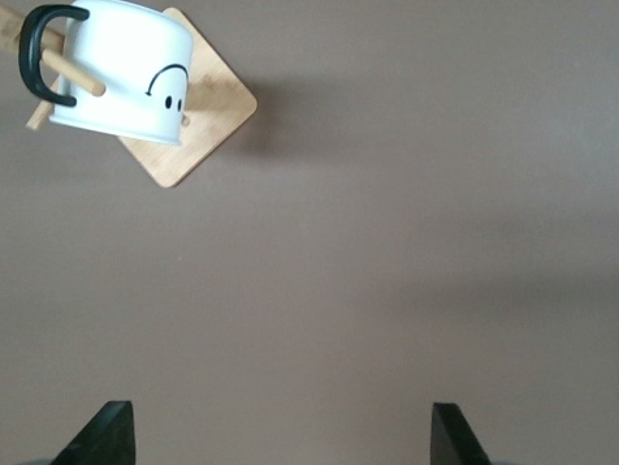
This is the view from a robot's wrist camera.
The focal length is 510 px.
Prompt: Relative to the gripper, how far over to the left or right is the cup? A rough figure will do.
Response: Left: 11 centimeters

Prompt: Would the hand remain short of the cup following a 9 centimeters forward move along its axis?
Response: Yes

